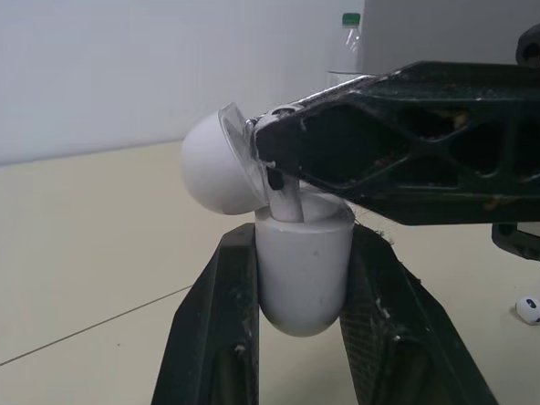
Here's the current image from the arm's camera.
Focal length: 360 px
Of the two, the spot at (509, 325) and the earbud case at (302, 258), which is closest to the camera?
The earbud case at (302, 258)
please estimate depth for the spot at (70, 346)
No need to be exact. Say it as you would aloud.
Twenty centimetres
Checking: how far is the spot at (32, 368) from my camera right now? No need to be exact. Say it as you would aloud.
Eighteen centimetres
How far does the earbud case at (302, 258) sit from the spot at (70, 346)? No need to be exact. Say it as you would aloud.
Eighteen centimetres
